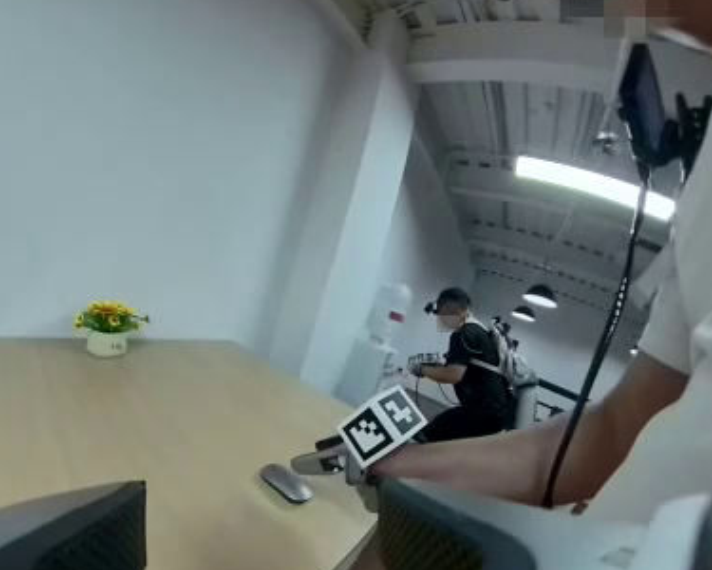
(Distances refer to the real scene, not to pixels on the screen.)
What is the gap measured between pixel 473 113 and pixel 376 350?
2.41 meters

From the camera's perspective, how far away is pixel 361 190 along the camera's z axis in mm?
1593

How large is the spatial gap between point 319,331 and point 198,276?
0.71 m

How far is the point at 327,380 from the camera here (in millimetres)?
1727

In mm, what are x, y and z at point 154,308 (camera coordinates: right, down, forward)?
(-749, 62, 907)

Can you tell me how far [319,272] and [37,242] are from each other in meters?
1.23

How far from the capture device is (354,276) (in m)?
1.70

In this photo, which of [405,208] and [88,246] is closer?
[88,246]

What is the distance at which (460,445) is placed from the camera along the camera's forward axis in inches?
12.52

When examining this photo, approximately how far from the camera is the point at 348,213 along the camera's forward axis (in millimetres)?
1527

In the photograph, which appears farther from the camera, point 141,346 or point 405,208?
point 405,208

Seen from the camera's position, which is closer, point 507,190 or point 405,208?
point 405,208

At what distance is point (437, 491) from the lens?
0.231 ft

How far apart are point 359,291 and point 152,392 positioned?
1364mm

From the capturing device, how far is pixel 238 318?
1300 millimetres

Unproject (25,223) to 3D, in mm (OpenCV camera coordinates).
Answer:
(-890, -245, 483)

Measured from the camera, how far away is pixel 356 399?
202.4 centimetres

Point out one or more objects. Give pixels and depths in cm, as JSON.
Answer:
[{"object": "grey computer mouse", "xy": [283, 485], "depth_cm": 40.7}]
